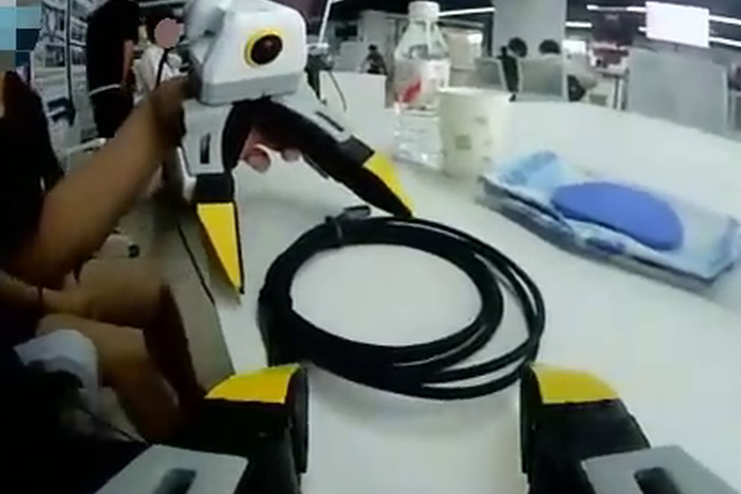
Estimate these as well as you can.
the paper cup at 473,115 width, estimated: 6.2cm
